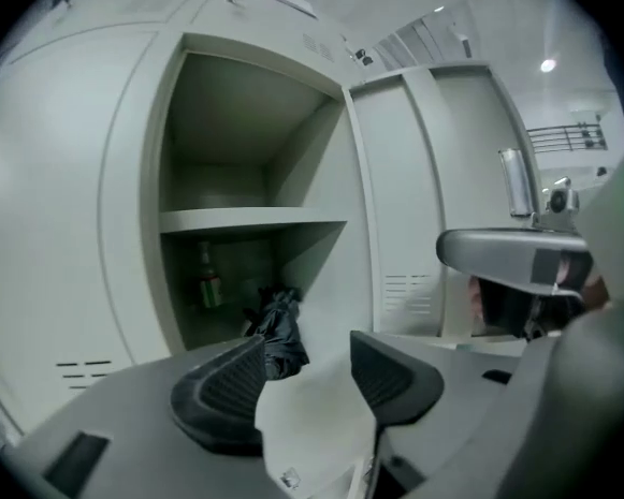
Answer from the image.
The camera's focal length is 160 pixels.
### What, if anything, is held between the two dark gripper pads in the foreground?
The gripper is not holding anything between its pads.

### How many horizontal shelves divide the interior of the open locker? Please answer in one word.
One

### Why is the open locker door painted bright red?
It is not red; it is pale grey-white.

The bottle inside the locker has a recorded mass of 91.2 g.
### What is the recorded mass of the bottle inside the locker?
The recorded mass of the bottle is 91.2 g.

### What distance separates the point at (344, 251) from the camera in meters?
0.290 metres

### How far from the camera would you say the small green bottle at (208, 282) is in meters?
0.376 metres

